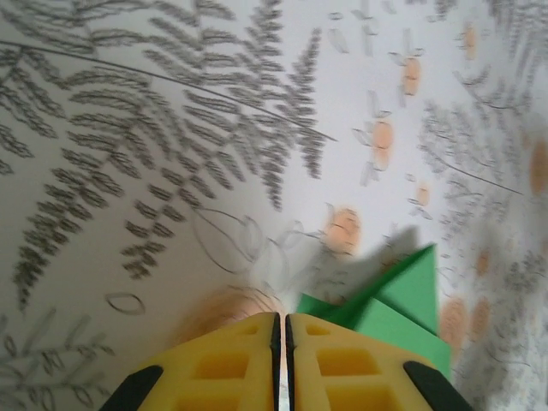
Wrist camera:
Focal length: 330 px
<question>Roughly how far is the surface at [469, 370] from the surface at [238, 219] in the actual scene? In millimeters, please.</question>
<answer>Straight line: 205 mm.</answer>
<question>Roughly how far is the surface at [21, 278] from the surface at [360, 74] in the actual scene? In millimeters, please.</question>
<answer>Straight line: 121 mm.</answer>
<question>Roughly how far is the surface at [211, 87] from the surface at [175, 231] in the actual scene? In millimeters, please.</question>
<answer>Straight line: 39 mm.</answer>
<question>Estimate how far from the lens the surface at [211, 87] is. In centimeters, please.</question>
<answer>The depth is 8.9 cm.</answer>
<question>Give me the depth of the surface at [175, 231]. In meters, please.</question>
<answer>Around 0.086 m.</answer>
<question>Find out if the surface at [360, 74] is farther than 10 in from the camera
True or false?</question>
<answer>false</answer>
